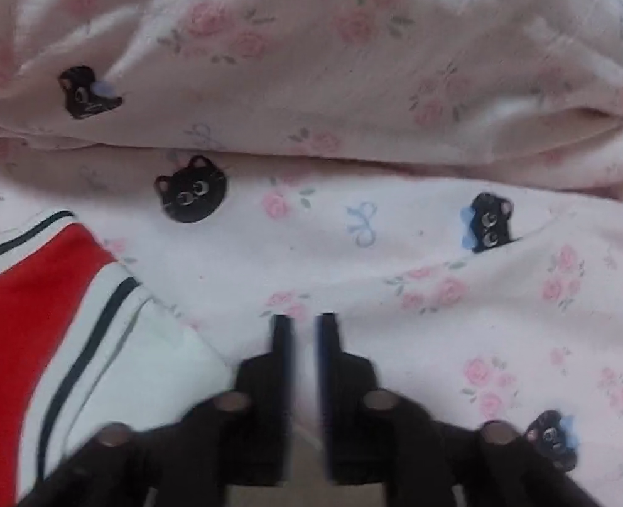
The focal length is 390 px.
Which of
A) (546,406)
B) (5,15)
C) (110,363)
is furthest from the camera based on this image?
(546,406)

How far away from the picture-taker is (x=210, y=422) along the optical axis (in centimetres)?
7.4

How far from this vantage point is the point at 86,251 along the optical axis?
0.13 metres

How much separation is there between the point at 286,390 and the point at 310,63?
0.304 ft

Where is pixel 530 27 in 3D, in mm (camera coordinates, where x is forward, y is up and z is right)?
(95, 72, 73)

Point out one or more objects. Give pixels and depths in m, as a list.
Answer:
- bulky pink duvet [313,23]: 0.093 m

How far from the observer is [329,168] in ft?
0.52

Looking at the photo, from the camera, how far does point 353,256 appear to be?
15.2 centimetres

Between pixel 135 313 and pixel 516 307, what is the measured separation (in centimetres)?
15.5

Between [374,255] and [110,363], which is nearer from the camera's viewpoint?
[110,363]

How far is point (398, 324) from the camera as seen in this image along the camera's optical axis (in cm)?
14.6

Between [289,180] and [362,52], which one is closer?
[362,52]

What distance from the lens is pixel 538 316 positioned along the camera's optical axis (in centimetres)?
15.1

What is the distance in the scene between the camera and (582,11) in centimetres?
9.0

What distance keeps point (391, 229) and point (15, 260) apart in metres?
0.16

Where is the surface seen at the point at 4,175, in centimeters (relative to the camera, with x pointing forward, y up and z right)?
(15.3, 3.8, -16.2)

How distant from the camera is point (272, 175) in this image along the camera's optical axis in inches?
6.14

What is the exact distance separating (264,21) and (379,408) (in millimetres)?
101
